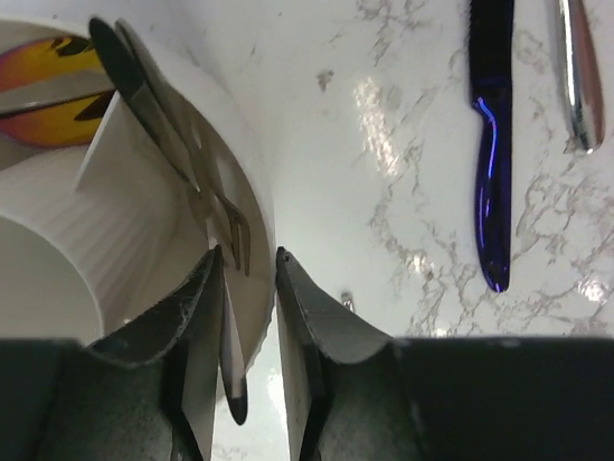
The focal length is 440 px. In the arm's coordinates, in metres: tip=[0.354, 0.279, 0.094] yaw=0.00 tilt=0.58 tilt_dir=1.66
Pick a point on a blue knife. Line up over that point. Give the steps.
Blue knife: pixel (491, 97)
Going straight down, the gripper lands at: (258, 196)
Gap right in the image: about 0.109 m
Gap up in the image: about 0.050 m
Image right, in the arm's axes = (cos(yaw), sin(yaw)) = (cos(0.00), sin(0.00)) = (1.000, 0.000)
Image up, in the arm's axes = (-sin(yaw), cos(yaw)) = (0.000, 1.000)
Move = gap right * image right + gap up * image up = 0.109 * (1.000, 0.000) + 0.050 * (0.000, 1.000) = (0.109, 0.050) m
New position = tip + move = (0.354, 0.279) + (0.109, 0.050) = (0.463, 0.329) m
Distance to move = sqrt(0.109^2 + 0.050^2) = 0.120 m
Lined up before the move (within 0.02 m)? 0.120 >= 0.02, so no
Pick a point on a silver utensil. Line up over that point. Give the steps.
Silver utensil: pixel (574, 43)
Going straight down, the gripper lands at: (258, 196)
Gap right in the image: about 0.144 m
Gap up in the image: about 0.074 m
Image right, in the arm's axes = (cos(yaw), sin(yaw)) = (cos(0.00), sin(0.00)) = (1.000, 0.000)
Image up, in the arm's axes = (-sin(yaw), cos(yaw)) = (0.000, 1.000)
Move = gap right * image right + gap up * image up = 0.144 * (1.000, 0.000) + 0.074 * (0.000, 1.000) = (0.144, 0.074) m
New position = tip + move = (0.354, 0.279) + (0.144, 0.074) = (0.498, 0.353) m
Distance to move = sqrt(0.144^2 + 0.074^2) = 0.162 m
Lined up before the move (within 0.02 m)? 0.162 >= 0.02, so no
